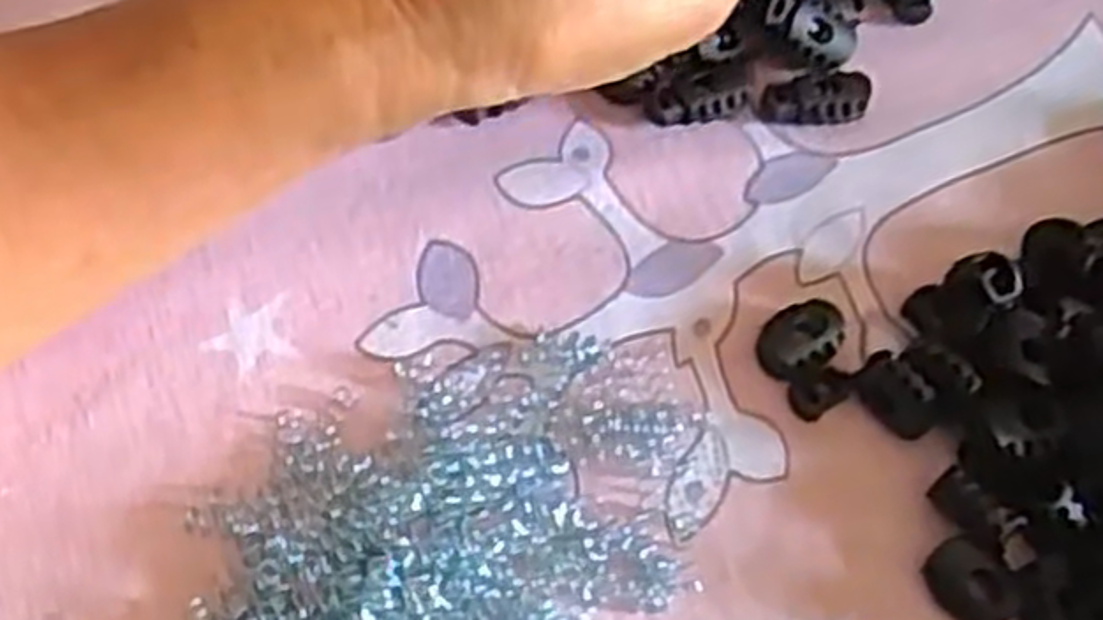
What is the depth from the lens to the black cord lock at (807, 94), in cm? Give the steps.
Edges: (758, 99), (871, 99)
Actual size across the line of sight ≈ 3.1 cm
Size in the image = 871 − 758 = 113 px
Focal length ≈ 1270 px
Depth = focal length × actual size ÷ size in the image = 1270 × 3.1 ÷ 113 = 34.8 cm
